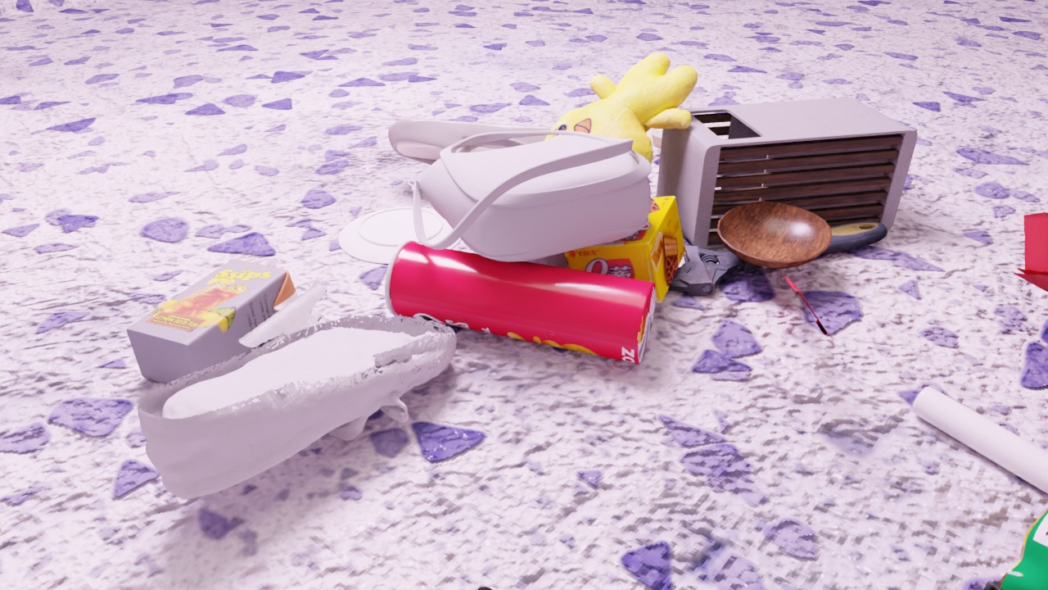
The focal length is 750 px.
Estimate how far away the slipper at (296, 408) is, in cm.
53.0
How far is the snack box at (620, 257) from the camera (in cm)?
70.4
